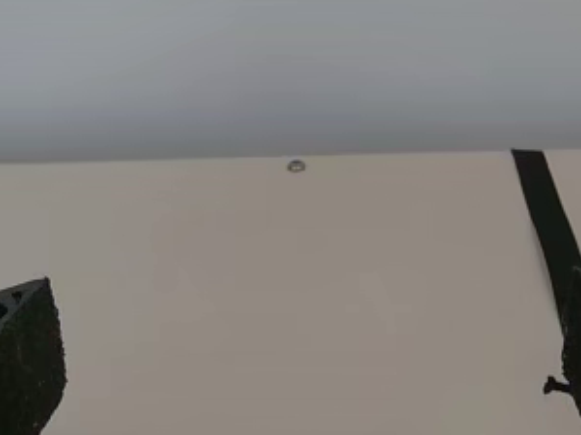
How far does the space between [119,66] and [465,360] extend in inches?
15.20

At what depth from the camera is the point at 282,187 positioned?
22.41 inches

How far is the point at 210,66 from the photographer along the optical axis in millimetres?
634

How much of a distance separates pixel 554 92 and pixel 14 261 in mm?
425

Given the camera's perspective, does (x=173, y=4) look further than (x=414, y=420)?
Yes

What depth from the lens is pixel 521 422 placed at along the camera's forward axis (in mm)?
360

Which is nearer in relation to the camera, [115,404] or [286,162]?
[115,404]

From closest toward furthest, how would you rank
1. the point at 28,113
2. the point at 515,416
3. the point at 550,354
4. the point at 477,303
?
the point at 515,416, the point at 550,354, the point at 477,303, the point at 28,113

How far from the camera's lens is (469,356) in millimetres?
402

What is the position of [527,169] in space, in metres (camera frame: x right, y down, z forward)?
(0.176, -0.035, 0.559)

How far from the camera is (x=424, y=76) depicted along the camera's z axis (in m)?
0.62

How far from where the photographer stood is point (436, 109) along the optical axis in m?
0.63

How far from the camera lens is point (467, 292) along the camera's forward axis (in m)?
0.45

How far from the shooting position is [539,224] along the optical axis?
499 millimetres

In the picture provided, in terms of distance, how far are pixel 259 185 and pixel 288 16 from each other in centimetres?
13.6

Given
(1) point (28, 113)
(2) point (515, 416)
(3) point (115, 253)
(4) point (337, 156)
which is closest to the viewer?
(2) point (515, 416)

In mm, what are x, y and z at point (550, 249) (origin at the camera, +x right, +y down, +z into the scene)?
(166, 20, 475)

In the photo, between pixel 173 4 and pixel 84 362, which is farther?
pixel 173 4

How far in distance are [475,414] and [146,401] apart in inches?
6.68

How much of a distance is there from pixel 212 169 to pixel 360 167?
11.4 centimetres

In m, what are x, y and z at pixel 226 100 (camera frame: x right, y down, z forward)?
(-0.051, -0.095, 0.645)

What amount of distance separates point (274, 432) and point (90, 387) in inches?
4.24

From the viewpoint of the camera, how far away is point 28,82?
2.151 ft
